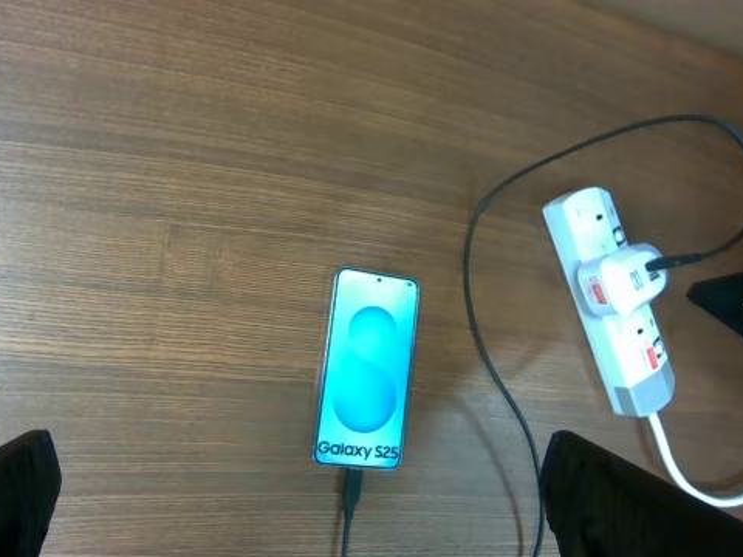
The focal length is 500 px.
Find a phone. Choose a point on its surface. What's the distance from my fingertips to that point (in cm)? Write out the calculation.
Where the fingertips would meet: pixel (301, 457), depth ≈ 9.5 cm
Phone: pixel (364, 378), depth ≈ 37.8 cm
Forward = object depth − fingertip depth = 37.8 − 9.5 = 28.3 cm
Right of the fingertips ≈ 4.4 cm
Down from the fingertips ≈ 4.0 cm
Distance = √(forward² + right² + down²) = √(28.3² + 4.4² + 4.0²) = 28.9 cm
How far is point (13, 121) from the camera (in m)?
0.330
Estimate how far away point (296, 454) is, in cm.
36.6
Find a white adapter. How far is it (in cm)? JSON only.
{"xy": [612, 283], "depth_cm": 40.0}
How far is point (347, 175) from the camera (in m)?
0.399
